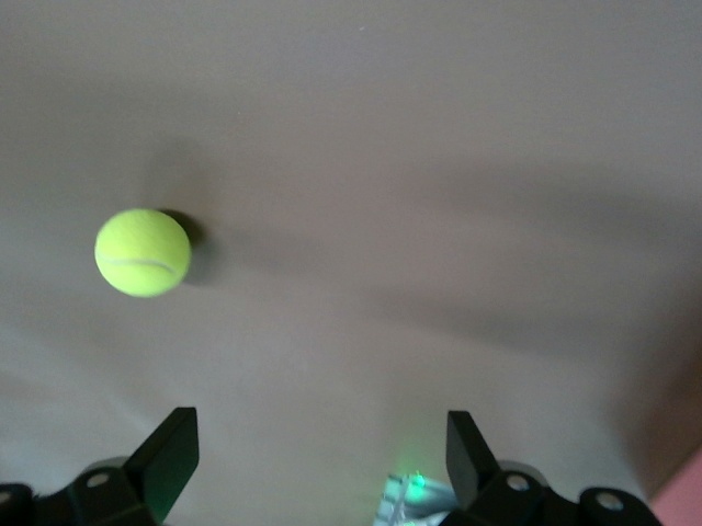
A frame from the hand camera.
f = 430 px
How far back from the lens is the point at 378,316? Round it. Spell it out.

twenty-nine centimetres

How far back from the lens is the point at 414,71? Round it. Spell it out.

twenty-one centimetres

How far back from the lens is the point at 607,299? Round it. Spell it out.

twenty-five centimetres

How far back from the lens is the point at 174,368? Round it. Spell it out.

thirty-seven centimetres

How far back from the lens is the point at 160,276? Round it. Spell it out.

twenty-six centimetres

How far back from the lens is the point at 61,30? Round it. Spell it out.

twenty-four centimetres

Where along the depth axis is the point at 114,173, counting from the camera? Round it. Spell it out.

twenty-eight centimetres

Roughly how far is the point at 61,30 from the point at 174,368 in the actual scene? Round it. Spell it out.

twenty-six centimetres

